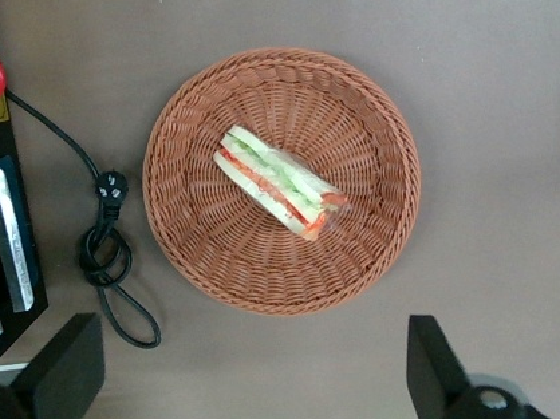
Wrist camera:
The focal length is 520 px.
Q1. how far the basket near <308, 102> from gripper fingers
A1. 16.5 inches.

